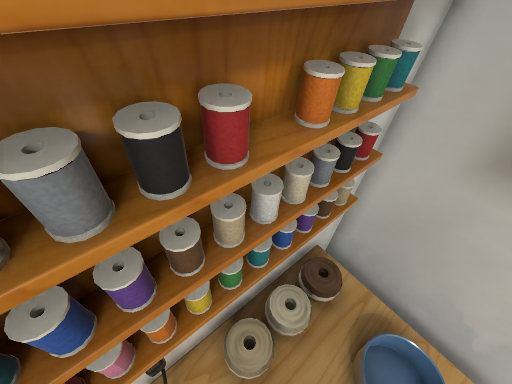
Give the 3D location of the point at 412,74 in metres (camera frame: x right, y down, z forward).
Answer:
(0.270, -0.203, 0.416)

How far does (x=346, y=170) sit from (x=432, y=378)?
45.4cm

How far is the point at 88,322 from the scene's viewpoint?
0.172 meters

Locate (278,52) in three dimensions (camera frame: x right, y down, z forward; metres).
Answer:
(0.017, -0.105, 0.181)

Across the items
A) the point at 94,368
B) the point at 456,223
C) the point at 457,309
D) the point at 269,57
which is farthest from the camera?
the point at 457,309

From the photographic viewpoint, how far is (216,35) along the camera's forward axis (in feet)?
0.470

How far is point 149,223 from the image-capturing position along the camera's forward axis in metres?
0.131

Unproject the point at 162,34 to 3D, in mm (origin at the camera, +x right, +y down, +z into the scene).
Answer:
(-48, -82, 125)

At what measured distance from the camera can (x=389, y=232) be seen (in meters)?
0.609

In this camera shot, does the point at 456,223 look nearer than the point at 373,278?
Yes

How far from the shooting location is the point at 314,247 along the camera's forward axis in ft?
2.247

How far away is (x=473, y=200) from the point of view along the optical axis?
0.440 m

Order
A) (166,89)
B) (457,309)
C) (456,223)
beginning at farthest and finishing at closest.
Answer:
1. (457,309)
2. (456,223)
3. (166,89)

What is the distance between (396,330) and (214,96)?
646mm

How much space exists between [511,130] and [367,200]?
0.974ft

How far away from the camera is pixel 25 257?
112mm

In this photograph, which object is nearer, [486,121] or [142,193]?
[142,193]

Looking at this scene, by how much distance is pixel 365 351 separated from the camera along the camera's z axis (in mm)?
459

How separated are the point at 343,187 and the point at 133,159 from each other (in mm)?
337

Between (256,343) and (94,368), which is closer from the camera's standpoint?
(94,368)

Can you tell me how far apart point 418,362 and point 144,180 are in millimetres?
624

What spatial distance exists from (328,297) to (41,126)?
22.42 inches

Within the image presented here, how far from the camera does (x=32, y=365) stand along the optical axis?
0.535 feet
